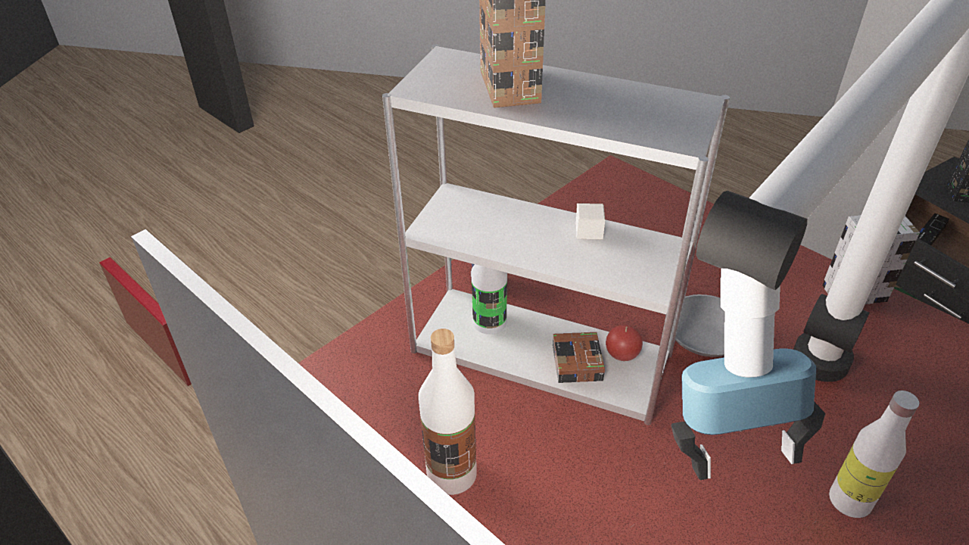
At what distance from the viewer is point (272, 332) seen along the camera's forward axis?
2688 millimetres

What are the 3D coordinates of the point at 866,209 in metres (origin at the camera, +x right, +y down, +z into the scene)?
(0.572, -0.095, 1.155)

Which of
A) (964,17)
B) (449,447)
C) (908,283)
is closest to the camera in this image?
(964,17)

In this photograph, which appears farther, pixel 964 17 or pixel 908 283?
pixel 908 283

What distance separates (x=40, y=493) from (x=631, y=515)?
1.878 metres

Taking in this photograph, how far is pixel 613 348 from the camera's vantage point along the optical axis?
4.232 feet

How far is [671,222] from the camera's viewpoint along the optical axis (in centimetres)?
162.6

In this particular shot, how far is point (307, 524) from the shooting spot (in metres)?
1.110

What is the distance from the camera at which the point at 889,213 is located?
1128 mm

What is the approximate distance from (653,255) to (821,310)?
32.1cm

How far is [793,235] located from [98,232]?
3045 mm

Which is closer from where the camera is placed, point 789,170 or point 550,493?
point 789,170

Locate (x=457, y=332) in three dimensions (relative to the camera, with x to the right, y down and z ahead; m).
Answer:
(-0.048, 0.107, 1.373)

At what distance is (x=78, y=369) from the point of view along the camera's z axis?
2574mm

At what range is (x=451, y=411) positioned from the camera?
1023 millimetres

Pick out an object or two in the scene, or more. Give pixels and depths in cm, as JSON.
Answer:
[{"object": "box", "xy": [577, 357], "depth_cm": 128.4}]

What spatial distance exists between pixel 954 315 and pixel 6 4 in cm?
450.0

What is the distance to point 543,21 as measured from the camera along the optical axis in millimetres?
931
